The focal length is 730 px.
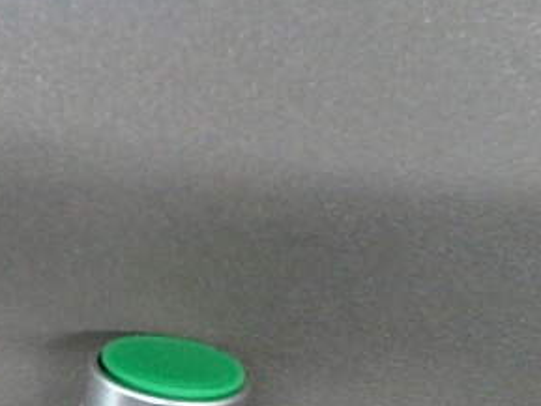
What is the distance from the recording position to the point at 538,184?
0.453 ft

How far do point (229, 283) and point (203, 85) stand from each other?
0.036m

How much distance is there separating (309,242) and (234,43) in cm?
3.7

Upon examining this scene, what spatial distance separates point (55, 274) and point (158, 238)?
0.020 meters

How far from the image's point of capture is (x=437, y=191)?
0.445 ft

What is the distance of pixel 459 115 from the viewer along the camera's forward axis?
13.4 cm

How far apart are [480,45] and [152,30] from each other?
0.185 feet

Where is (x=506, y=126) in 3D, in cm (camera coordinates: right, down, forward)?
(4.1, -1.3, 13.6)

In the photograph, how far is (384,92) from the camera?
0.132m

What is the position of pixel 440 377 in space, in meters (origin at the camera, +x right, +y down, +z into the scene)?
(0.033, 0.034, 0.141)

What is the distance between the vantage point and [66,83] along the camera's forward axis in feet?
0.406

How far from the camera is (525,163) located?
137 millimetres

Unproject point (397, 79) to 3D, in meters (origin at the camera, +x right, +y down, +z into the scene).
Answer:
(0.022, -0.021, 0.132)

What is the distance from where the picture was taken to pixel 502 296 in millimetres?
141

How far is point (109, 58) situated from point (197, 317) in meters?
0.048

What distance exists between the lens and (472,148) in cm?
13.5

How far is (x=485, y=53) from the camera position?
0.436 feet
